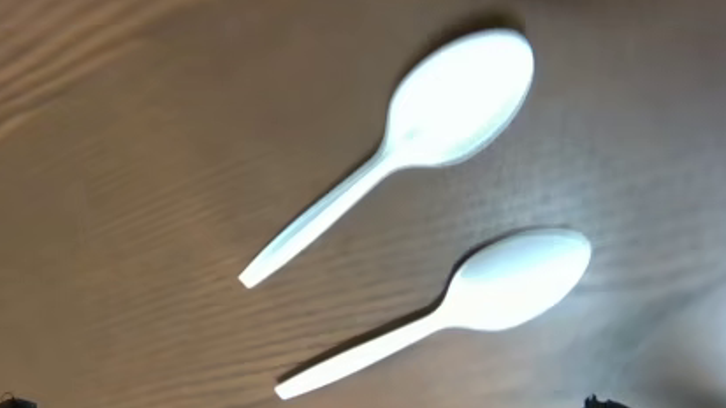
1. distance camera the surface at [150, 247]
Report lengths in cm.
That's 28.9 centimetres.
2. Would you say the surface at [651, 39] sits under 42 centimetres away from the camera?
Yes
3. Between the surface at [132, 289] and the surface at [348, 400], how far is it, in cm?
Estimated: 13.1 centimetres.
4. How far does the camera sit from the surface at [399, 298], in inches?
I'd say 10.5 inches.
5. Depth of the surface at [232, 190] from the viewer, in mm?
Depth: 267 millimetres.
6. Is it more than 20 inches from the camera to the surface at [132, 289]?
No
